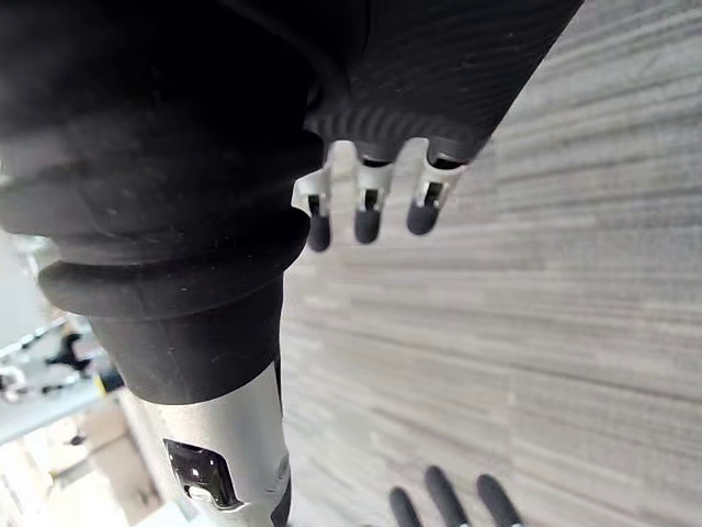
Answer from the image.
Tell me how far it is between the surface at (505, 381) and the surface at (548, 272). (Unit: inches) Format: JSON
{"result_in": 10.1}
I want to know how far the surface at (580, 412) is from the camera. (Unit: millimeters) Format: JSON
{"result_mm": 596}
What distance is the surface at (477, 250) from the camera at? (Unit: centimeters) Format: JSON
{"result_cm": 64.1}
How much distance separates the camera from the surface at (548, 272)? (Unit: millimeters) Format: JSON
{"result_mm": 563}
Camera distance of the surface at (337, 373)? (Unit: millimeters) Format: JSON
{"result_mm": 1120}
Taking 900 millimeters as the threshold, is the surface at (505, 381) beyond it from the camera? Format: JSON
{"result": false}
